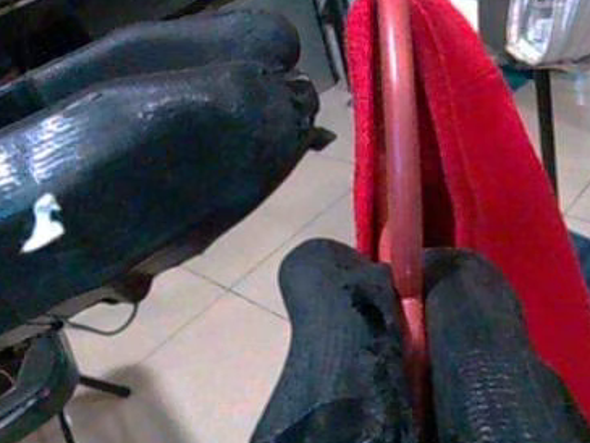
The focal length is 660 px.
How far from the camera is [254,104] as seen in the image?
3.50 inches

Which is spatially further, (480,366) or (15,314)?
(15,314)

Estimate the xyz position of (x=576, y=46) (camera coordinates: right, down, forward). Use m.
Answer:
(0.337, -0.212, 0.758)

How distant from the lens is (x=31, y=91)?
0.133 meters

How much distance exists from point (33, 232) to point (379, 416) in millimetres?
49

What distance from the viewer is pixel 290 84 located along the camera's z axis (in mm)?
96

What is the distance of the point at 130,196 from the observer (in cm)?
8.5

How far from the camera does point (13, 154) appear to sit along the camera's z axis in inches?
3.43

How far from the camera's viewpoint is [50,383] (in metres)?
0.885

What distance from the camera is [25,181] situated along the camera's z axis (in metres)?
0.084

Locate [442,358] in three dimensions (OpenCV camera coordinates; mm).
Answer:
(16, 15, 71)

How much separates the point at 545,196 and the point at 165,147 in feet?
0.285

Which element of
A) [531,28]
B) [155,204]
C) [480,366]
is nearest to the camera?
[480,366]

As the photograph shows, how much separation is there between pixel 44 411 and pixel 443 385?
35.86 inches

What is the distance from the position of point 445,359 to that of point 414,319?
13 mm

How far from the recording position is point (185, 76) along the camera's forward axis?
0.090 meters

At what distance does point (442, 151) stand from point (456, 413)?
0.063 meters

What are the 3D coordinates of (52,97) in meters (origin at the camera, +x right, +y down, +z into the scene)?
(-0.048, -0.025, 0.132)

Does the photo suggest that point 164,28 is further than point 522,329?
Yes

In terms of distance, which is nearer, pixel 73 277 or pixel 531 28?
pixel 73 277

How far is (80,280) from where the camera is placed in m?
0.088

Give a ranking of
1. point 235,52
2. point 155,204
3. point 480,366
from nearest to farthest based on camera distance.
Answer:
point 480,366 → point 155,204 → point 235,52
